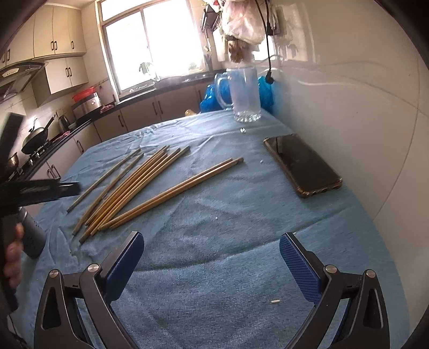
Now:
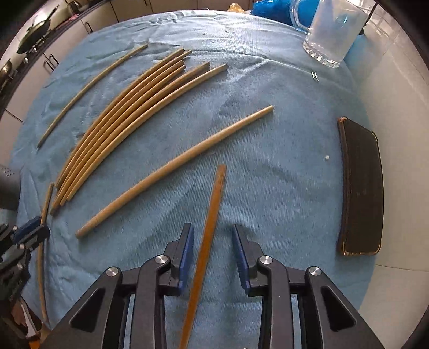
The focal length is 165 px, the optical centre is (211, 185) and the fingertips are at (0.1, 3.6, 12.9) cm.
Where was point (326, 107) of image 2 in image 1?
[254, 141]
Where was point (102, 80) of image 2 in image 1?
[115, 170]
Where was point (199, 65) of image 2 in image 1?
[174, 151]
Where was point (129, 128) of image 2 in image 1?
[142, 185]
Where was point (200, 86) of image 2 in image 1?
[177, 160]
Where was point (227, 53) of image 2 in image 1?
[188, 141]
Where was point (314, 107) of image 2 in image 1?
[246, 145]
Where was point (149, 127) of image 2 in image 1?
[154, 183]
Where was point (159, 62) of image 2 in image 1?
[151, 154]
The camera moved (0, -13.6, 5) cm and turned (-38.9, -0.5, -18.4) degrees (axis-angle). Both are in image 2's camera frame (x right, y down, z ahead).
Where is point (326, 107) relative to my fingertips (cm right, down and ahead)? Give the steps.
In image 1: (254, 141)
Lens distortion: too large to triangulate
Estimated depth ≈ 15.0 cm
Right of the camera ≈ 14.3 cm
Down from the camera ≈ -9.7 cm
Offset = (right, down, depth) − fingertips = (14.3, -9.7, 15.0) − (0.1, 3.6, 12.9) = (14.2, -13.3, 2.1) cm
If I closed now, would that point be between the fingertips? no
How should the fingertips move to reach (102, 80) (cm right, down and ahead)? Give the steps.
In image 1: (115, 170)
Lens distortion: too large to triangulate
Estimated depth ≈ 16.3 cm
Right of the camera ≈ -15.8 cm
Down from the camera ≈ -15.2 cm
Offset = (right, down, depth) − fingertips = (-15.8, -15.2, 16.3) − (0.1, 3.6, 12.9) = (-15.9, -18.8, 3.4) cm
If I closed now, would that point be between the fingertips? no
